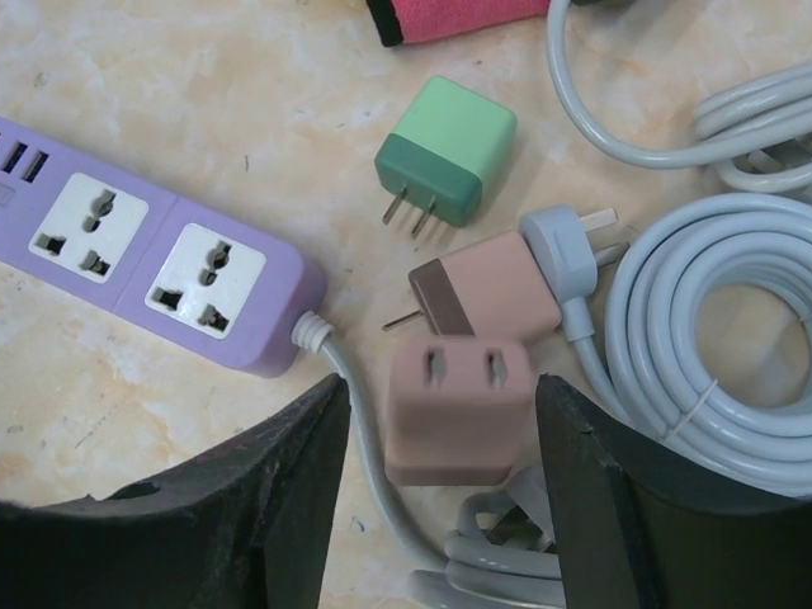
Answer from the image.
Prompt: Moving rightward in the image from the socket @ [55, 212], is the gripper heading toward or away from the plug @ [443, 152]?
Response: Toward.

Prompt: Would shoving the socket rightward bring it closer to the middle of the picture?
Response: Yes.

